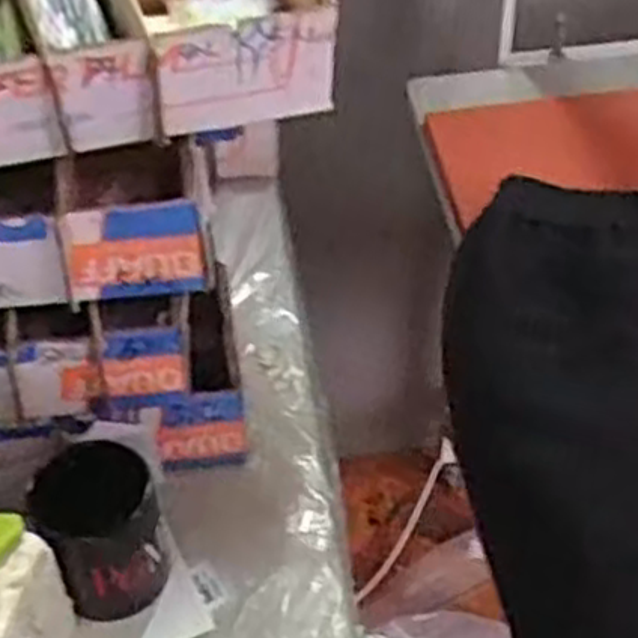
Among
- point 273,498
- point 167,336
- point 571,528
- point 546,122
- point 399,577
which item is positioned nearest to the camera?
point 571,528

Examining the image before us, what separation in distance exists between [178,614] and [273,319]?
304 millimetres

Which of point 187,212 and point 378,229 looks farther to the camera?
point 378,229

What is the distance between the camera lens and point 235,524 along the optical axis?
769 mm

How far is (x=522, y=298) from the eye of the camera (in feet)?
2.350

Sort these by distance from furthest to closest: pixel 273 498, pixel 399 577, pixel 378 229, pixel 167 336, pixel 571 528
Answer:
pixel 399 577 → pixel 378 229 → pixel 273 498 → pixel 167 336 → pixel 571 528

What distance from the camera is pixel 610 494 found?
0.644 meters

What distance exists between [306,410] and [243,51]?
286mm

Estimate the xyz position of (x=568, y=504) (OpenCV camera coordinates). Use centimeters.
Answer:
(15.2, 11.3, 64.5)

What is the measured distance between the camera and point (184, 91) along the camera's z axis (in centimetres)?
71.8

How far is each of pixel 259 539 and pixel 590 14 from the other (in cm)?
69.9

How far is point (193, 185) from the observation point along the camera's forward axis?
36.34 inches

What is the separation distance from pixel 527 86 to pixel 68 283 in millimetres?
491

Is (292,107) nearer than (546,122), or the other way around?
(292,107)

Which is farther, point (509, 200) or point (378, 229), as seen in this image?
point (378, 229)

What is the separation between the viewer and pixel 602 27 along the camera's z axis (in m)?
1.166

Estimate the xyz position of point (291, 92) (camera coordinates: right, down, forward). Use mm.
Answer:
(-19, -151, 718)

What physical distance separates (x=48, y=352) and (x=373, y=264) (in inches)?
26.82

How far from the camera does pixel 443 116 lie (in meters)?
0.948

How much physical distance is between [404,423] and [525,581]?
96.6 cm

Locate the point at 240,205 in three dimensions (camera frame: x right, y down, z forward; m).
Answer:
(-0.077, -0.110, 1.031)

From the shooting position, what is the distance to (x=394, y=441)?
5.354ft

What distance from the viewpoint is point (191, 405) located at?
0.760 meters
